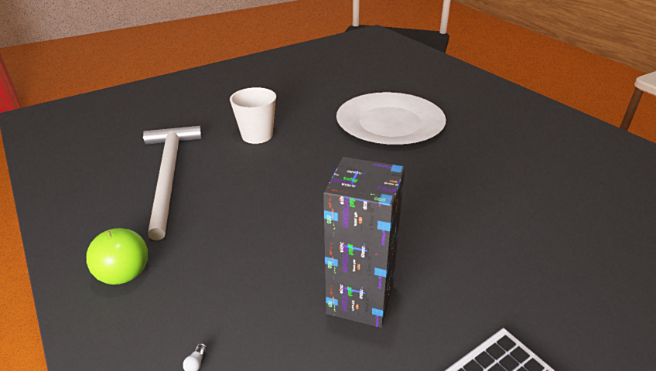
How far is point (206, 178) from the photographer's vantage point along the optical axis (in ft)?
2.858

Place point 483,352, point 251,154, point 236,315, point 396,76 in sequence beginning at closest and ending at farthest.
point 483,352 < point 236,315 < point 251,154 < point 396,76

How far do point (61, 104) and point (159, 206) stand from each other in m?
0.545

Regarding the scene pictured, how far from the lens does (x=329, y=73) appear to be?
4.072 ft

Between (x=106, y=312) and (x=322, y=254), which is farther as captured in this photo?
(x=322, y=254)

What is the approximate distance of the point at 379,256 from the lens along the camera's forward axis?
1.746 ft

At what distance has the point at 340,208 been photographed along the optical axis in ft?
1.670

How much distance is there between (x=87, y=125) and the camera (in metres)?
1.035

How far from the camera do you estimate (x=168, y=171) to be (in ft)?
2.782

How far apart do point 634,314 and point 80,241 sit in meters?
0.788

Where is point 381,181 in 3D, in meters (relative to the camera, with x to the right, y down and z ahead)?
(0.058, -0.005, 0.519)

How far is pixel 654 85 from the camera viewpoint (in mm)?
1587

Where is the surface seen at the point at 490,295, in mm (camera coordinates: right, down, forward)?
(217, 148, 643)

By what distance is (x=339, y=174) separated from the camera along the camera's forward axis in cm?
53.1

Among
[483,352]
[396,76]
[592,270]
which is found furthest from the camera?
[396,76]

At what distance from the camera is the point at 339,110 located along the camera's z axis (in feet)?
3.417

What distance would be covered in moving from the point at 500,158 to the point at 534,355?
0.447 metres

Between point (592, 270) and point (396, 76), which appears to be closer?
point (592, 270)

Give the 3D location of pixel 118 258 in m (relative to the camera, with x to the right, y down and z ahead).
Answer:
(-0.274, 0.096, 0.627)

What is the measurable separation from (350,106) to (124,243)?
590 mm

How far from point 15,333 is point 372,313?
49.63 inches

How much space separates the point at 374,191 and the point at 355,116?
1.823 feet
